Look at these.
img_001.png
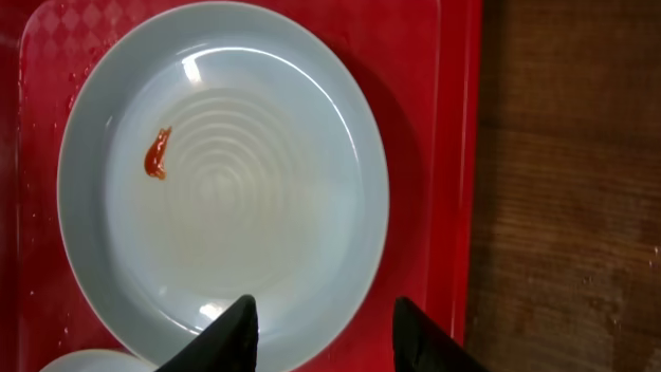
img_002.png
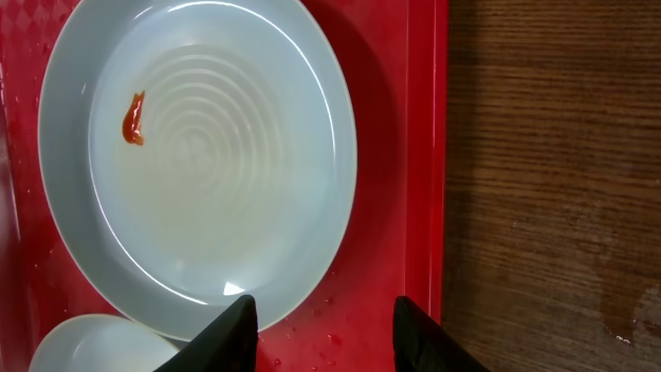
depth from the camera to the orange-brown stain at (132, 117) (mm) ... 191
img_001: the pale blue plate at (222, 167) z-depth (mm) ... 182
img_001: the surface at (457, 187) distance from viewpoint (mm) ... 150
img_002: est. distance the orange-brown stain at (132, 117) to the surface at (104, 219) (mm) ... 66
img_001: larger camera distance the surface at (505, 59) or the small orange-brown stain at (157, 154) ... small orange-brown stain at (157, 154)
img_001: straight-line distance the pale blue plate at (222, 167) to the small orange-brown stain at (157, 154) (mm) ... 44
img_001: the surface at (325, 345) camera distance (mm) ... 152
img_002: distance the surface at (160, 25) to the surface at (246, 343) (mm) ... 169
